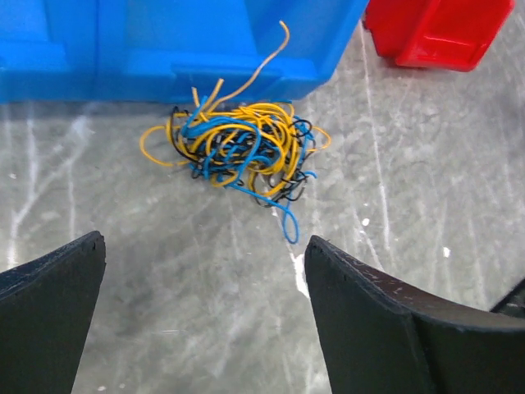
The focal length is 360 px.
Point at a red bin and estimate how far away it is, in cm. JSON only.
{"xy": [435, 38], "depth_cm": 32.9}
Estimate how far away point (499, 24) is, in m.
0.348
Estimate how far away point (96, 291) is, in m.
0.138
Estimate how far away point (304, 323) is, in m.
0.254
